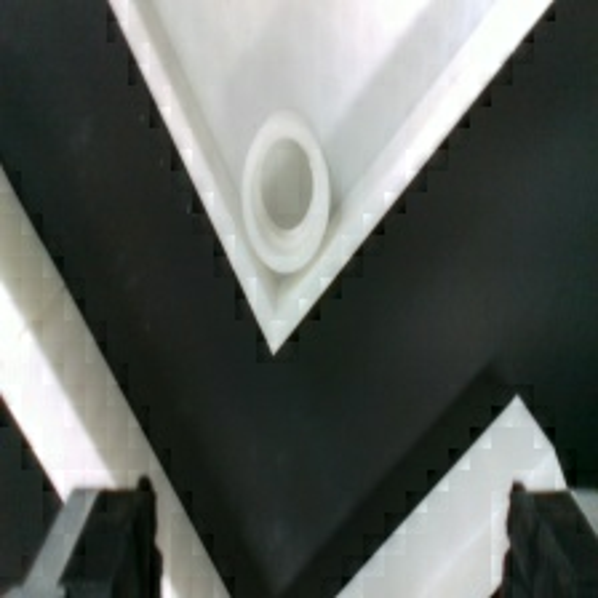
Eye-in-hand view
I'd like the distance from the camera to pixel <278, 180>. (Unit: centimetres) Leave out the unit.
18.4
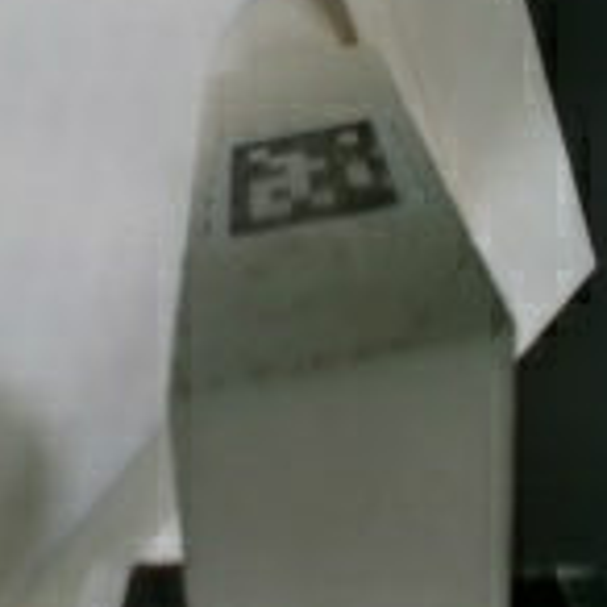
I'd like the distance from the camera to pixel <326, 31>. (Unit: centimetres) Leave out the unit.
14.1
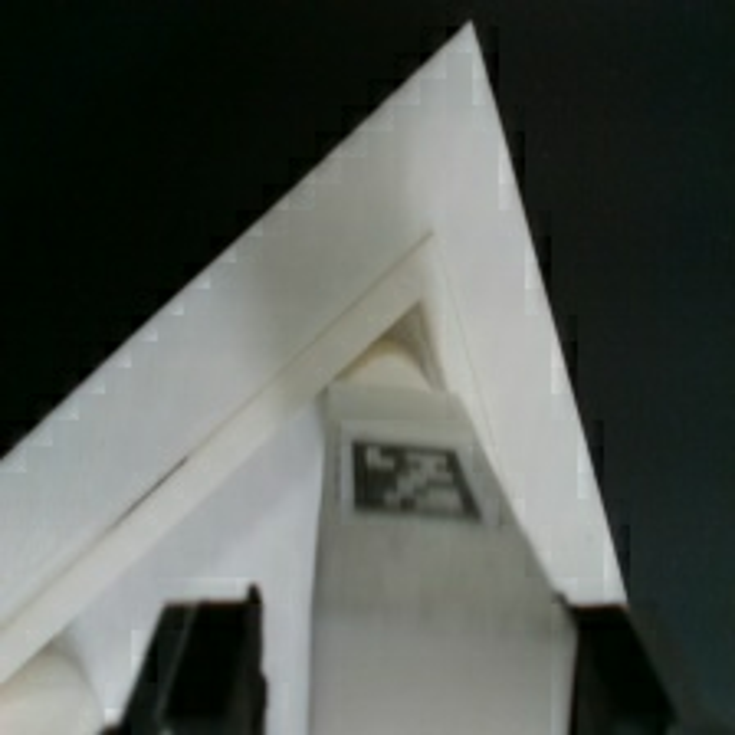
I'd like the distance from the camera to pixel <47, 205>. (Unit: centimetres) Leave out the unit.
14.9
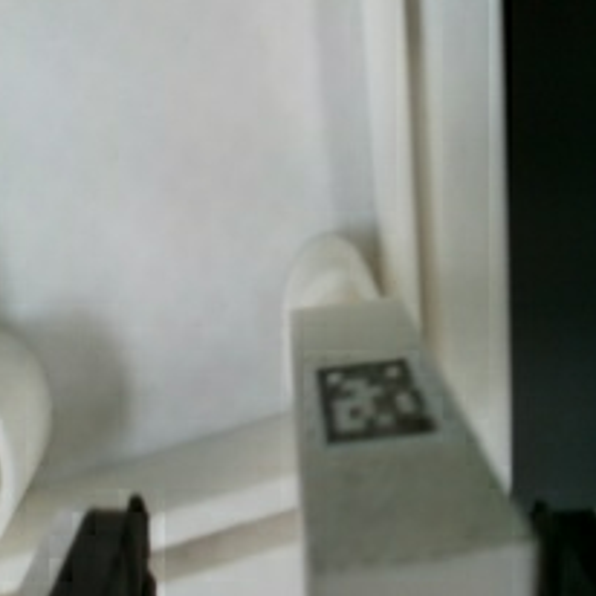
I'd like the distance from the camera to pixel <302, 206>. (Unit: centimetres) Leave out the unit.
16.3
